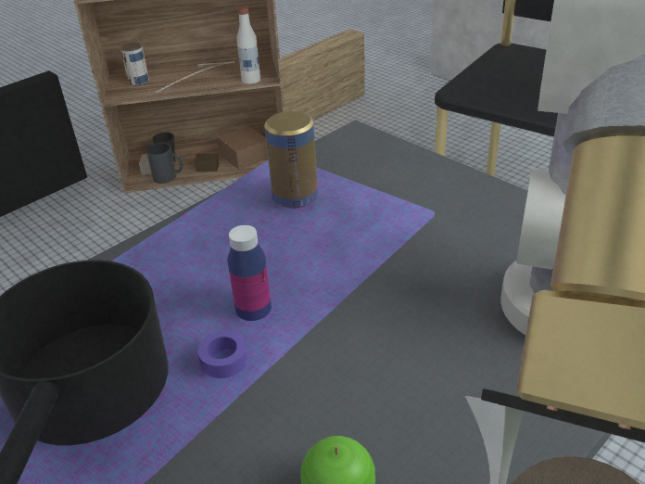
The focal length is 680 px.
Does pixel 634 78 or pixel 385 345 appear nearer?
pixel 634 78

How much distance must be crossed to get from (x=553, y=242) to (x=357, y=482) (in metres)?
0.300

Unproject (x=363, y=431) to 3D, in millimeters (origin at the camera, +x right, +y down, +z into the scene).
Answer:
(39, 182, 658)

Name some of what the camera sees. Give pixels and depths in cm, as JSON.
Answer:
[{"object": "can", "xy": [292, 159], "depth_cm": 90.9}, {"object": "bottle", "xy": [248, 274], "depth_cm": 74.4}, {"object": "pot", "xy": [63, 341], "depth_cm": 76.7}]

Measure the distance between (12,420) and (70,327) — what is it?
12.3cm

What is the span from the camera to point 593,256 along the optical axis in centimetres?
31.7

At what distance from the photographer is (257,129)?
246.2 centimetres

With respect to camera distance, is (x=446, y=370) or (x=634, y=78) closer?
(x=634, y=78)

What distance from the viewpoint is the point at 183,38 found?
2219 mm

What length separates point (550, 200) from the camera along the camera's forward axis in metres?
0.669

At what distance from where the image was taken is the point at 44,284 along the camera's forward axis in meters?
0.729

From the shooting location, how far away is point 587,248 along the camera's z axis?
0.320 m

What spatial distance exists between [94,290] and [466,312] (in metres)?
0.418

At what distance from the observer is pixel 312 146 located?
92.0 cm

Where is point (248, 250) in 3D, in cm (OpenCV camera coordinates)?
(-7.9, 0.9, 73.4)

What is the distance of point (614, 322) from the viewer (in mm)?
313

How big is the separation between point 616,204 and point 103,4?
2104 mm
